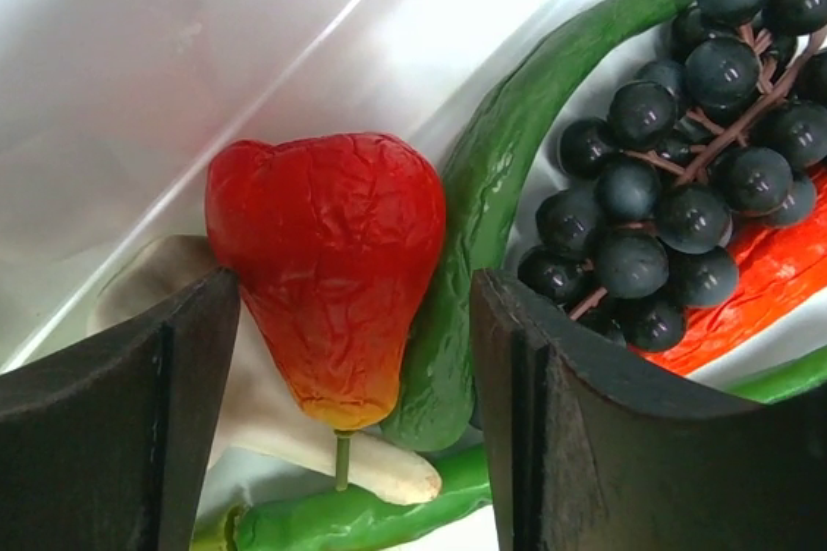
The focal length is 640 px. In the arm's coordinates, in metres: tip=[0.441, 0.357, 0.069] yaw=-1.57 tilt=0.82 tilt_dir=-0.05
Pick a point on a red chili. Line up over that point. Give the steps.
Red chili: pixel (324, 205)
Where the gripper would land: (352, 279)
Offset right in the image ≈ -0.006 m
Offset up in the image ≈ 0.018 m
Image right, in the arm's axes = (cos(yaw), sin(yaw)) = (cos(-1.57), sin(-1.57)) = (0.001, -1.000)
Image up, in the arm's axes = (-sin(yaw), cos(yaw)) = (1.000, 0.001)
Move = offset right · image right + offset up · image up = -0.006 · (0.001, -1.000) + 0.018 · (1.000, 0.001) = (0.018, 0.006) m
Target = tip + move = (0.441, 0.357) + (0.018, 0.006) = (0.459, 0.363) m
Length of the move = √(0.018² + 0.006²) = 0.019 m
Lined up already (within 0.02 m)? 0.019 < 0.02, so yes
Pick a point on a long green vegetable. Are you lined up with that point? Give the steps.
Long green vegetable: pixel (489, 163)
Where the gripper would land: (352, 279)
Offset right in the image ≈ 0.037 m
Offset up in the image ≈ 0.027 m
Image right, in the arm's axes = (cos(yaw), sin(yaw)) = (cos(-1.57), sin(-1.57)) = (0.001, -1.000)
Image up, in the arm's axes = (-sin(yaw), cos(yaw)) = (1.000, 0.001)
Move = offset right · image right + offset up · image up = 0.037 · (0.001, -1.000) + 0.027 · (1.000, 0.001) = (0.027, -0.037) m
Target = tip + move = (0.441, 0.357) + (0.027, -0.037) = (0.468, 0.320) m
Length of the move = √(0.027² + (-0.037)²) = 0.046 m
Lined up (within 0.02 m)? 0.046 ≥ 0.02, so no
